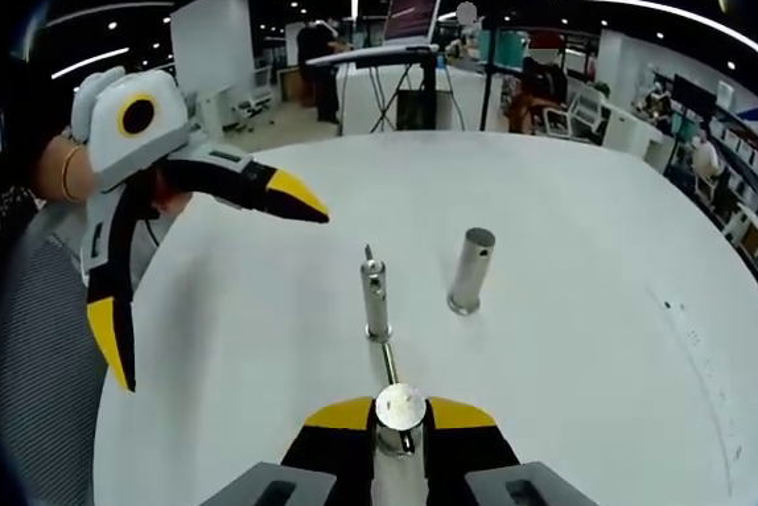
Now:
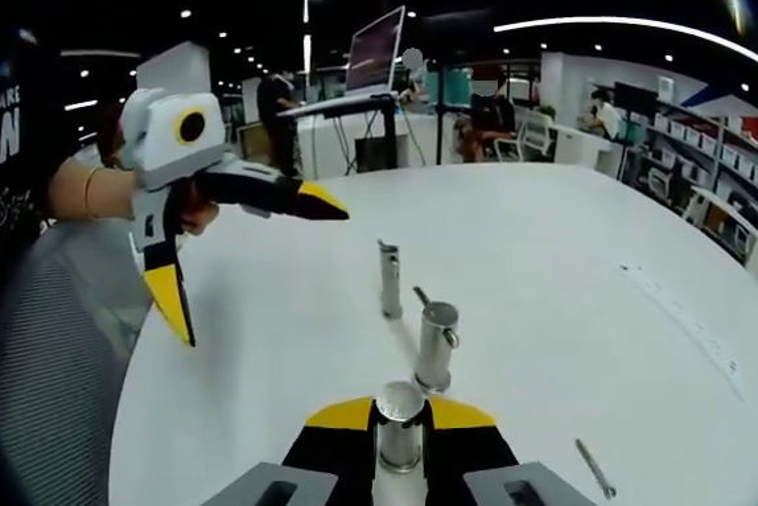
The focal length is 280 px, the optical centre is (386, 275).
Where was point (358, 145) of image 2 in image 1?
[400, 95]
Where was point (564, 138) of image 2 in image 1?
[616, 119]
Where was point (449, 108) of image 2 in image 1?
[499, 70]
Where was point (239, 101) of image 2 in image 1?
[282, 44]
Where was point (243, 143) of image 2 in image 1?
[283, 85]
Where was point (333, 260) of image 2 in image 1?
[330, 246]
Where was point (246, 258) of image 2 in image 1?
[240, 231]
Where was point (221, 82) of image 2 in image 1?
[262, 26]
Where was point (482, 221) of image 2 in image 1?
[517, 212]
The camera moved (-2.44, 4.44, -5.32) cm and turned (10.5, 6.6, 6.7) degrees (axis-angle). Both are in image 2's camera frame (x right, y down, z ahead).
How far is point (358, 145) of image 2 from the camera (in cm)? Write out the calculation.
In image 1: (400, 95)
Lens distortion: too large to triangulate
Depth ≈ 202.6 cm
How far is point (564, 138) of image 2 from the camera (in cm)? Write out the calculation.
In image 1: (616, 119)
Lens distortion: too large to triangulate
Depth ≈ 249.9 cm
